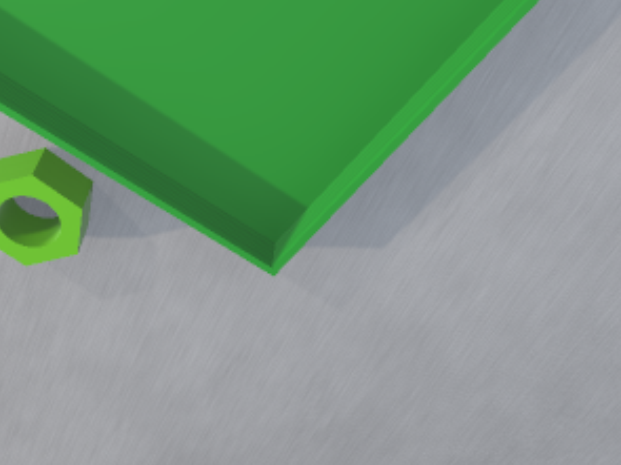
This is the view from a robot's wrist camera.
Q1. If I'm looking through this camera, how far away is the nut at (24, 226) (cm)? A rough figure will do.
A1. Roughly 35 cm.

Q2. From the nut at (24, 226), how far is the surface at (527, 365) (cm)? A rough figure will do.
A2. Roughly 19 cm.

Q3. How far back from the lens is the surface at (447, 217) (cm)? A rough figure will do.
A3. Roughly 35 cm.

Q4. Estimate how far from the lens the surface at (481, 131) is. Measure in cm. A rough figure will do.
A4. Roughly 33 cm.

Q5. How long would a straight line from the surface at (447, 217) to the surface at (289, 373) be (cm)? A rough figure will do.
A5. Roughly 9 cm.

Q6. The surface at (426, 211) — depth (cm)? A rough figure will do.
A6. Roughly 35 cm.

